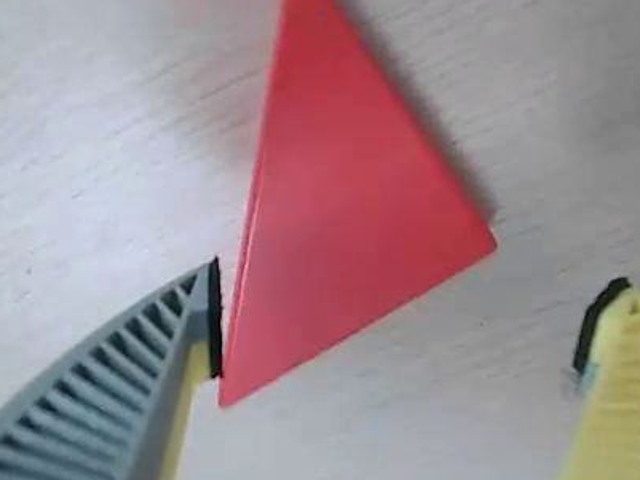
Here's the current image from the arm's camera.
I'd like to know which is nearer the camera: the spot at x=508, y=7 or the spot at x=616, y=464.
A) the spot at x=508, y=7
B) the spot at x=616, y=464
B)
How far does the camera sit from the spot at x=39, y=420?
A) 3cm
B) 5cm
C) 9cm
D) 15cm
C)
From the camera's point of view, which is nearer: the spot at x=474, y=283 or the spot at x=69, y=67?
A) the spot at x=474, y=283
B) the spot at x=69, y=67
B)
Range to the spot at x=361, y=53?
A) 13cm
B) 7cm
A)
